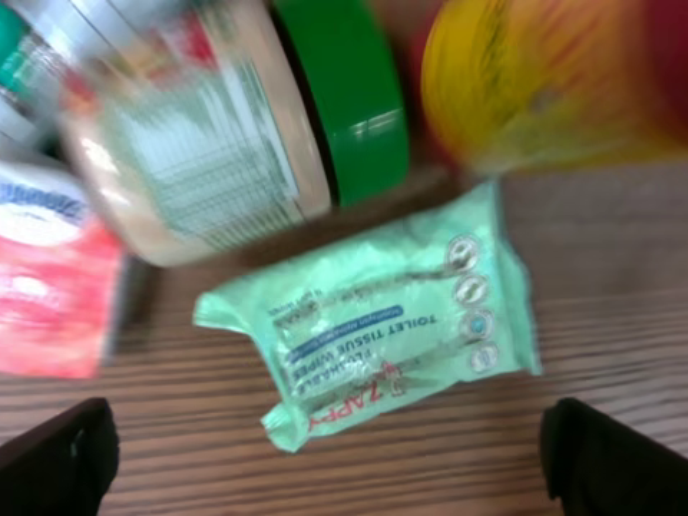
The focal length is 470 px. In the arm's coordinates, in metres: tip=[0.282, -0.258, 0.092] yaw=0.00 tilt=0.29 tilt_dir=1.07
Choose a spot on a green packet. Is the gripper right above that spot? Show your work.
Green packet: pixel (386, 317)
Spot straight below the gripper: (302, 310)
Offset right in the picture ~ 0.032 m
Offset up in the picture ~ -0.005 m
Picture right, in the arm's axes = (cos(yaw), sin(yaw)) = (cos(0.00), sin(0.00)) = (1.000, 0.000)
Picture up, in the arm's axes = (-sin(yaw), cos(yaw)) = (0.000, 1.000)
Move = offset right * picture right + offset up * picture up = 0.032 * (1.000, 0.000) + (-0.005) * (0.000, 1.000) = (0.032, -0.005) m
Goal = tip + move = (0.282, -0.258) + (0.032, -0.005) = (0.314, -0.263) m
Length of the move = sqrt(0.032**2 + (-0.005)**2) = 0.032 m
Lined up (within 0.02 m)? 0.032 >= 0.02, so no
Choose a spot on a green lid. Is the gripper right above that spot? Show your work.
Green lid: pixel (336, 35)
Spot straight below the gripper: (302, 310)
Offset right in the picture ~ 0.007 m
Offset up in the picture ~ 0.085 m
Picture right, in the arm's axes = (cos(yaw), sin(yaw)) = (cos(0.00), sin(0.00)) = (1.000, 0.000)
Picture up, in the arm's axes = (-sin(yaw), cos(yaw)) = (0.000, 1.000)
Move = offset right * picture right + offset up * picture up = 0.007 * (1.000, 0.000) + 0.085 * (0.000, 1.000) = (0.007, 0.085) m
Goal = tip + move = (0.282, -0.258) + (0.007, 0.085) = (0.289, -0.173) m
Length of the move = sqrt(0.007**2 + 0.085**2) = 0.085 m
Lined up (within 0.02 m)? 0.085 >= 0.02, so no
